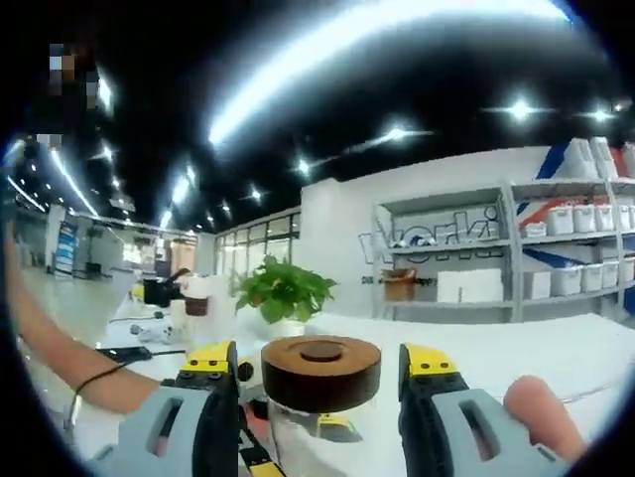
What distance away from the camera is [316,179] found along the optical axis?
3.71m

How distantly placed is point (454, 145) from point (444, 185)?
691 mm

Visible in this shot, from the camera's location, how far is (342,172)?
3447 millimetres

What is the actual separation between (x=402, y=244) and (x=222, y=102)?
8.420 feet

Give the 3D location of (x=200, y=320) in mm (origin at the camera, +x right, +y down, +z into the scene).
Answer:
(-341, 205, 478)

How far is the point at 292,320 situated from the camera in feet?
2.15

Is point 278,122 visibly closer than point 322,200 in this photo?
Yes

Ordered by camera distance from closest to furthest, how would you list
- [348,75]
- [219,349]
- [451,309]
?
[219,349] → [348,75] → [451,309]

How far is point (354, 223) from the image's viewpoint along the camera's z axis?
3168 millimetres

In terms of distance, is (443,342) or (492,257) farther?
(492,257)

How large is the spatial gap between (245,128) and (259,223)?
3.40 meters

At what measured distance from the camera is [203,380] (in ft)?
0.20

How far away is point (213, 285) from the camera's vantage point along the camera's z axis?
52.5 centimetres

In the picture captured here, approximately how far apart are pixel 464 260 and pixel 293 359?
2.55 m

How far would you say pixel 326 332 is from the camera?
796 mm

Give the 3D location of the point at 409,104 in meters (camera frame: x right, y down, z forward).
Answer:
(1.008, -1.693, 1.982)

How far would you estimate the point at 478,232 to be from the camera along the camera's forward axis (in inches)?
79.28

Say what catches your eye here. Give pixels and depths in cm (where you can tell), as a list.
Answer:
- leafy potted plant (283, 293): 68.0 cm
- can (317, 437)
- lid (320, 370): 8.7 cm
